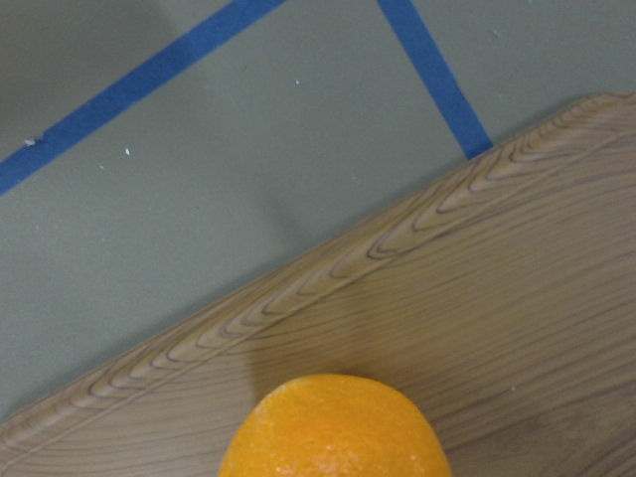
the spot at pixel (299, 438) distance from viewpoint	13 centimetres
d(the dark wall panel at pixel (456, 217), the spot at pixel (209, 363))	Not in frame
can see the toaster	No
orange in frame	Yes
camera-to-spot at pixel (142, 241) distance	18 centimetres
